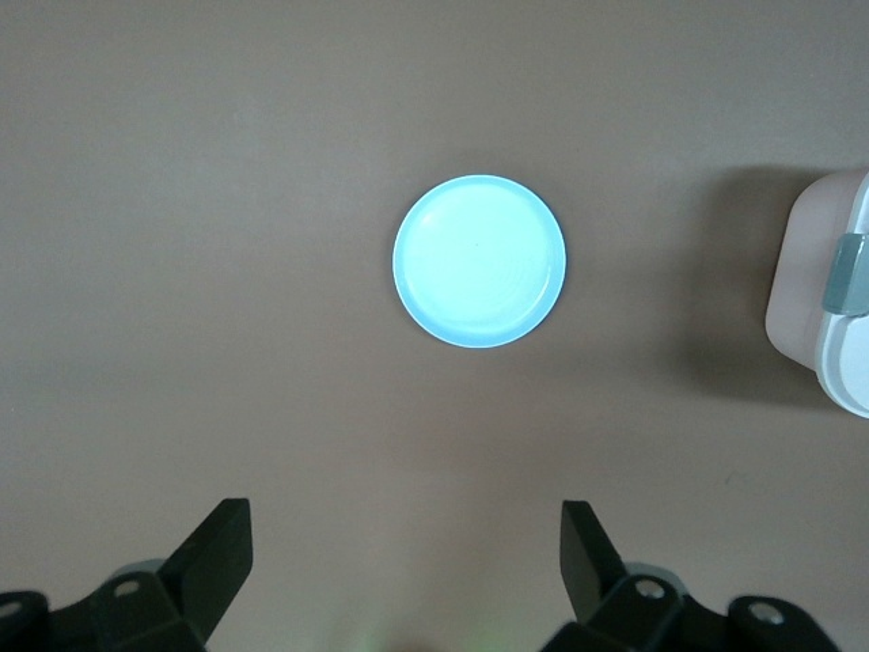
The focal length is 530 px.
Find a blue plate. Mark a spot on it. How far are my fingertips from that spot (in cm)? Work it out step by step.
Where the fingertips would meet: at (405, 530), depth ≈ 16.4 cm
Blue plate: at (478, 261), depth ≈ 58.0 cm
Ahead = object depth - fingertip depth = 58.0 - 16.4 = 41.6 cm
Right of the fingertips ≈ 5.4 cm
Down from the fingertips ≈ -14.0 cm
Straight-line distance = √(ahead² + right² + down²) = √(41.6² + 5.4² + (-14.0)²) = 44.2 cm
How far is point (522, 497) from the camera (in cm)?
64.2
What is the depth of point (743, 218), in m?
0.56
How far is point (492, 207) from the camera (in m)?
0.57
